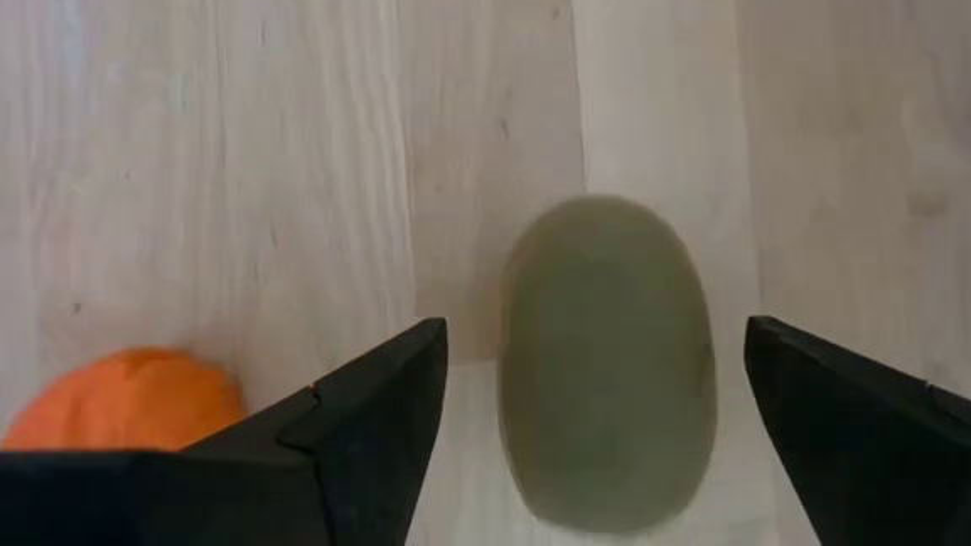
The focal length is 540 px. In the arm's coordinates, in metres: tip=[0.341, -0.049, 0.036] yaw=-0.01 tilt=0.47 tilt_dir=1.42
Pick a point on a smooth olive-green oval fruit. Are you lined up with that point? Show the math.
Smooth olive-green oval fruit: at (609, 363)
Where the gripper would land: (574, 330)
Gap right in the image ≈ 0.009 m
Gap up in the image ≈ -0.008 m
Image right, in the arm's axes = (cos(yaw), sin(yaw)) = (cos(-0.01), sin(-0.01)) = (1.000, -0.010)
Image up, in the arm's axes = (-sin(yaw), cos(yaw)) = (0.010, 1.000)
Move = gap right × image right + gap up × image up = 0.009 × (1.000, -0.010) + (-0.008) × (0.010, 1.000) = (0.009, -0.008) m
Target = tip + move = (0.341, -0.049) + (0.009, -0.008) = (0.350, -0.057) m
Length of the move = √(0.009² + (-0.008)²) = 0.012 m
Lined up (within 0.02 m)? 0.012 < 0.02, so yes
